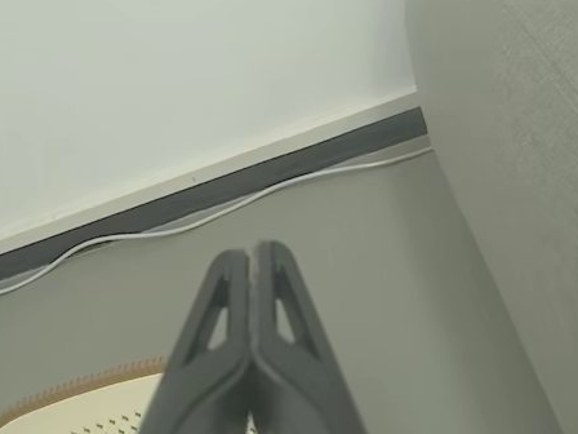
z offset pixel column 105, row 162 from pixel column 519, row 113 (millimetres): 498
pixel column 287, row 122 z-depth (millimetres): 826
d_depth(pixel column 22, row 287, pixel column 510, row 370) (millimetres): 338
est. distance pixel column 519, row 113 to pixel column 576, row 116 (millimetres): 44
